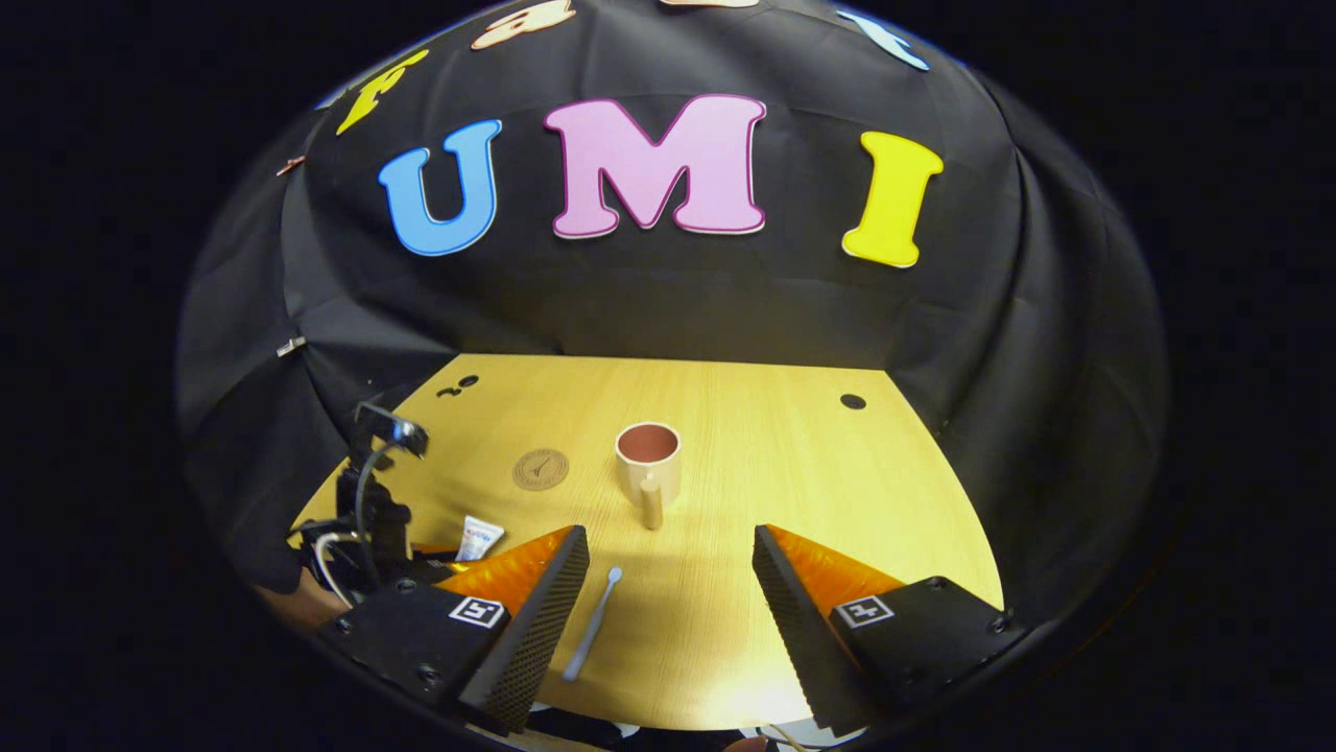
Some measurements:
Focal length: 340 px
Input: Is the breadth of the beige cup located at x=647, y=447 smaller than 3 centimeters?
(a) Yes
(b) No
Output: (b) No
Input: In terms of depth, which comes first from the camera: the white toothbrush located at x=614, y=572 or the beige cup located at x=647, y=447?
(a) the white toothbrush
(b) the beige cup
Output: (a) the white toothbrush
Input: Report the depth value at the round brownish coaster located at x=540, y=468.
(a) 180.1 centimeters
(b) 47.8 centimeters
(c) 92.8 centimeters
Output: (b) 47.8 centimeters
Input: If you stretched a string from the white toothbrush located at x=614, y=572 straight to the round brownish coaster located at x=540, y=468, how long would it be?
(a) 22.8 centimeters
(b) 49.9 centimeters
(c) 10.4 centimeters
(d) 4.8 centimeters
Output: (a) 22.8 centimeters
